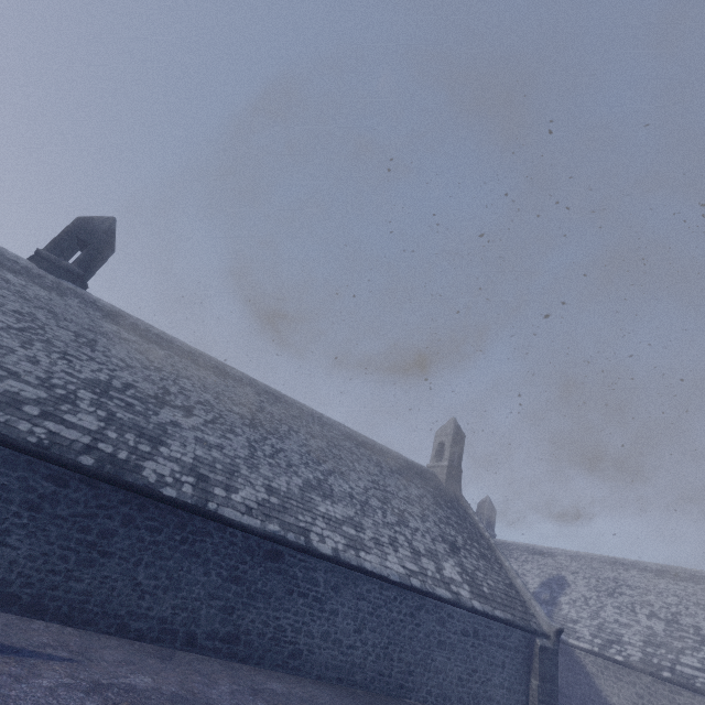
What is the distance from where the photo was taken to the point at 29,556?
7.47m

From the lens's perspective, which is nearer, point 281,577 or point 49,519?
point 49,519

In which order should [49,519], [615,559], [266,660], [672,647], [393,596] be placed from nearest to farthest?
1. [49,519]
2. [266,660]
3. [393,596]
4. [672,647]
5. [615,559]

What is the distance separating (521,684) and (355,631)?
304 inches

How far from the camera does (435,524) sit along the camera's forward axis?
53.3 ft

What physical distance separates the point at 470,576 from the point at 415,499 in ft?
12.7

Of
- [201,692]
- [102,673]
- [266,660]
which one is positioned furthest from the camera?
[266,660]

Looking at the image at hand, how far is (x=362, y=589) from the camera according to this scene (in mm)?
10977

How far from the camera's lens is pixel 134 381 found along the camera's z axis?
1212 centimetres

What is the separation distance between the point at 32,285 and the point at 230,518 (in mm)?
12170

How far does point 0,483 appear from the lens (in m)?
7.58

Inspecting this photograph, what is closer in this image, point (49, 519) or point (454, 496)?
point (49, 519)

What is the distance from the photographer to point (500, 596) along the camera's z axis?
14.5 m

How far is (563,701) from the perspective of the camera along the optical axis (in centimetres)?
1961

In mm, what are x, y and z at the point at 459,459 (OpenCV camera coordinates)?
(6846, 6846, 22469)

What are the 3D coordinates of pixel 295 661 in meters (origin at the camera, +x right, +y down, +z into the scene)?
(-1.52, 8.29, 9.45)

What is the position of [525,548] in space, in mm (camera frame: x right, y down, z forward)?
(15481, 17447, 31453)

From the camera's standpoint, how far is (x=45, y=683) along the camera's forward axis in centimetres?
533

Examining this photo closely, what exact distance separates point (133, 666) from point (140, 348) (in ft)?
35.1

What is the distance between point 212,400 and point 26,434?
6.26 metres

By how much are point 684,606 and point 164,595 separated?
27970 mm

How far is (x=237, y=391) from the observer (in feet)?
52.5

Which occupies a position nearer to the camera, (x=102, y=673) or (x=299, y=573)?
(x=102, y=673)
